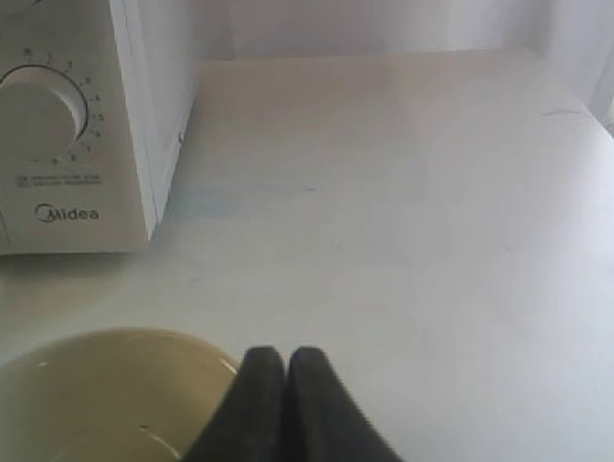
In this photo, of the spot at (160, 401) and the spot at (325, 163), the more distant one is the spot at (325, 163).
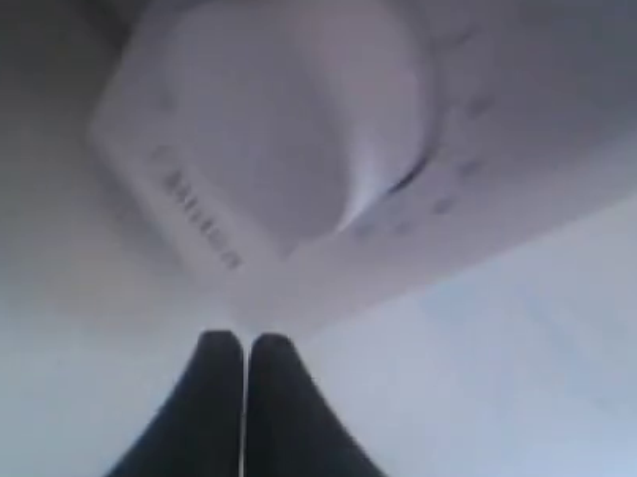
In this photo, of the spot at (449, 160) and the spot at (418, 269), the more distant one is the spot at (418, 269).
